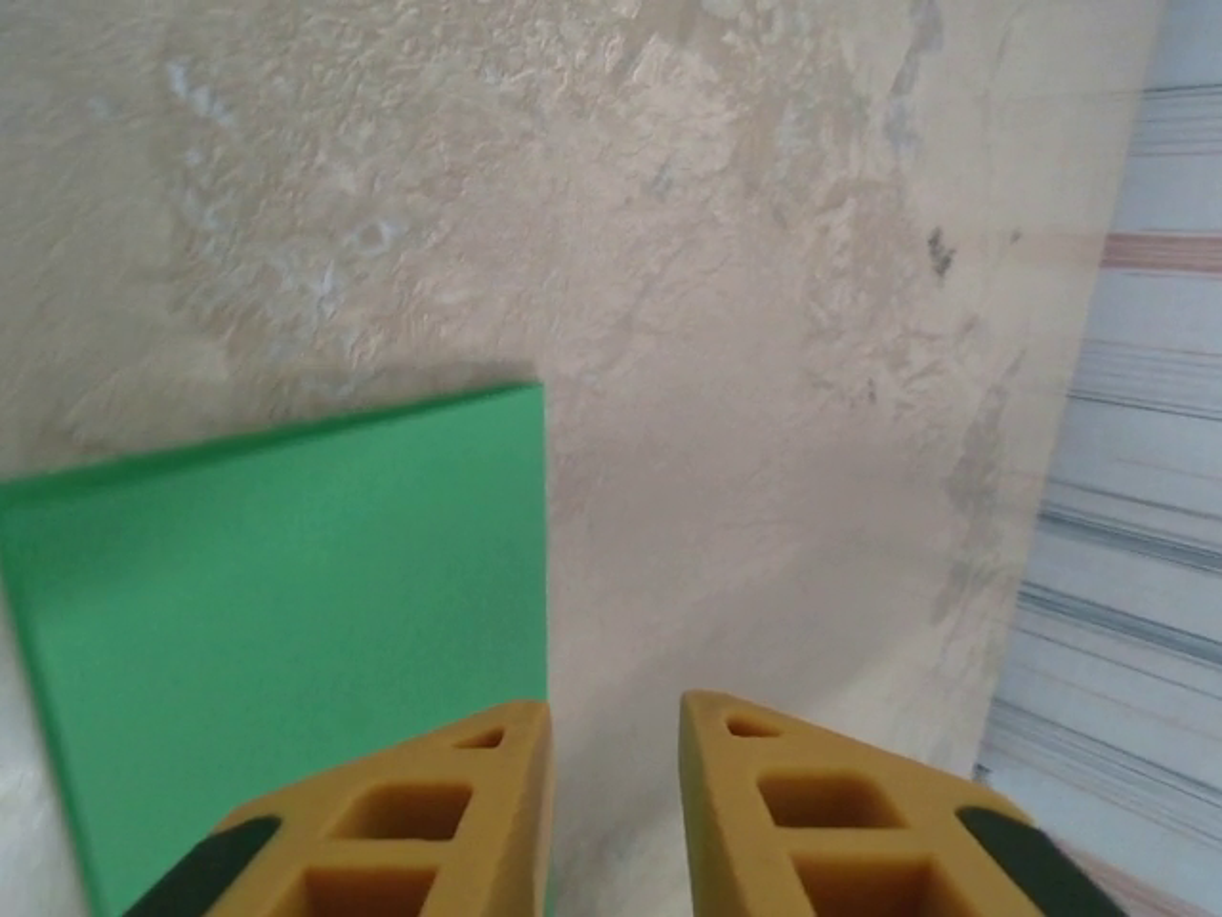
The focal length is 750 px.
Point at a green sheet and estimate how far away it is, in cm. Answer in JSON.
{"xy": [249, 612], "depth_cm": 12.6}
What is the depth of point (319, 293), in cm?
12.5
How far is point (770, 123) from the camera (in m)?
0.207
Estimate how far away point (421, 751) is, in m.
0.076
